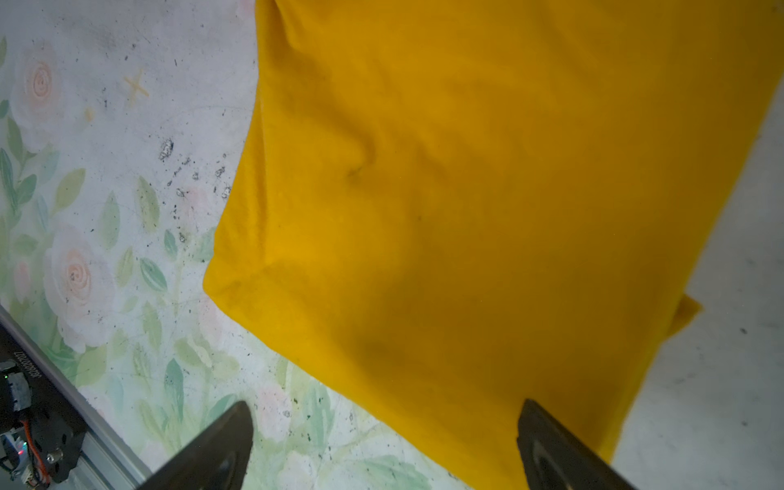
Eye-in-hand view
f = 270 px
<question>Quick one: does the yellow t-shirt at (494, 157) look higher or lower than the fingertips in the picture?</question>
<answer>higher</answer>
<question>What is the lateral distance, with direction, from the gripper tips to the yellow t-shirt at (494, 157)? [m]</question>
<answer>0.050 m to the right</answer>
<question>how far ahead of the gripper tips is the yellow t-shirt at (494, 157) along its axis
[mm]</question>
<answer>~65 mm</answer>
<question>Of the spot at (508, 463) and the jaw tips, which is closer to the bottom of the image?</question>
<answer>the spot at (508, 463)</answer>
